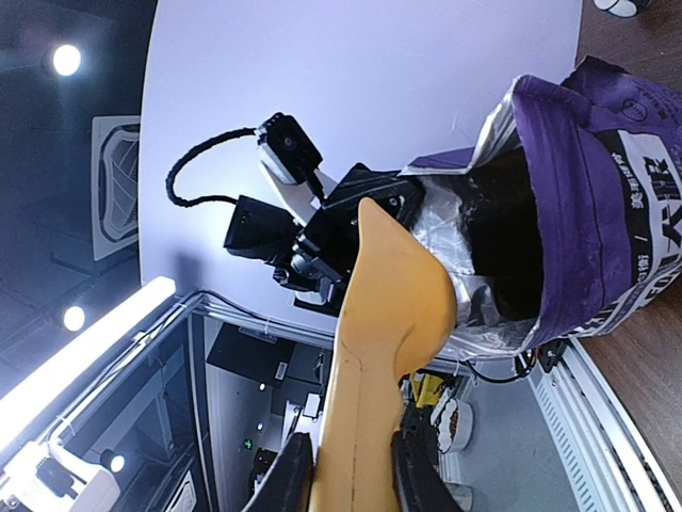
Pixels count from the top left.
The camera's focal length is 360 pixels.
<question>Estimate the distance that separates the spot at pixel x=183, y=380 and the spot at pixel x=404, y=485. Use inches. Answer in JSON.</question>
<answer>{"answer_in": 174.9}</answer>
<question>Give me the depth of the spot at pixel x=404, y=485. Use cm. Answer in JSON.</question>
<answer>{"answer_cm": 6.5}</answer>
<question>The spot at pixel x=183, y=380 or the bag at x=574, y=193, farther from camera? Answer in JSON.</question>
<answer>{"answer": "spot at pixel x=183, y=380"}</answer>
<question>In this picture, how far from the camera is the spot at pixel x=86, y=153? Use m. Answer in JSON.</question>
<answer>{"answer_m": 1.796}</answer>
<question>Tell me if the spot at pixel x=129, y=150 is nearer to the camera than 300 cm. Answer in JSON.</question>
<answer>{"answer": true}</answer>
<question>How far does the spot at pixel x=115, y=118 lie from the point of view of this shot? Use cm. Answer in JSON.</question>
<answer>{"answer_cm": 181.0}</answer>
